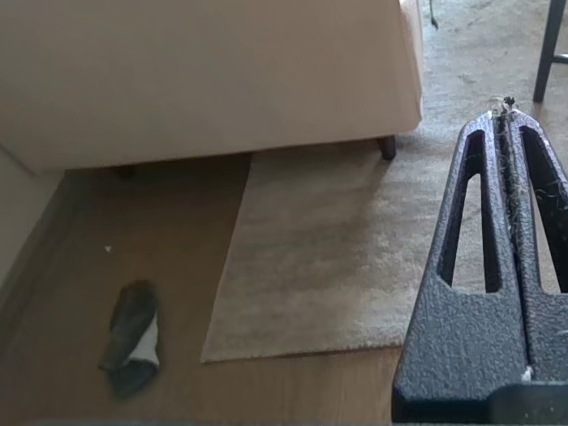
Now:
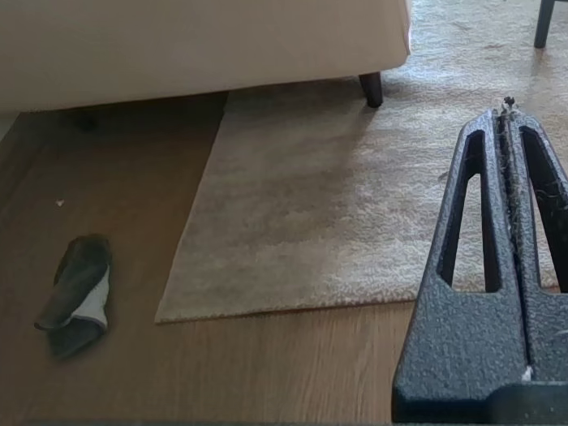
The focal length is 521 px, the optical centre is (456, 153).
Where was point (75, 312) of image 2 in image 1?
[131, 354]
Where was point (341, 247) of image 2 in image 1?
[362, 295]
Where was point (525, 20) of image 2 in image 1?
[524, 74]
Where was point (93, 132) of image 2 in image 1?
[133, 180]
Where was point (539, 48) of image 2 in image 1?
[537, 102]
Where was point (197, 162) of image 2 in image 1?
[230, 211]
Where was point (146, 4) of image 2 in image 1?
[192, 84]
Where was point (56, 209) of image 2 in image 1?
[105, 255]
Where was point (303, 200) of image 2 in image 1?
[327, 249]
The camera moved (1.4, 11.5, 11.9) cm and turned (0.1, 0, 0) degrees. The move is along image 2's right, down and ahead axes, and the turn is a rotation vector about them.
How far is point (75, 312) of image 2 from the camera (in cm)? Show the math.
Same point in image 1: (131, 354)
Lens distortion: small
Corrected for the turn = (131, 354) rotated by (-0.1, 0, 0) degrees = (131, 355)
Parallax in x = 131 - 75 = 56 px
Pixels from centre = 131 - 456 = -325 px
Depth = (focal length * move right - pixels from centre * move ahead) / parallax = (521 * 1.4 - (-325) * 11.9) / 56 = (729.4 - (-3867.5)) / 56 = 4596.9 / 56 = 82.1 cm
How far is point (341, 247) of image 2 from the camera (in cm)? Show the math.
Same point in image 1: (362, 295)
Lens distortion: small
Corrected for the turn = (362, 295) rotated by (-0.1, 0, 0) degrees = (362, 296)
Parallax in y = 296 - 247 = 49 px
Pixels from centre = 296 - 153 = 143 px
Depth = (focal length * move down - pixels from centre * move ahead) / parallax = (521 * 11.5 - 143 * 11.9) / 49 = (5991.5 - 1701.7) / 49 = 4289.8 / 49 = 87.5 cm
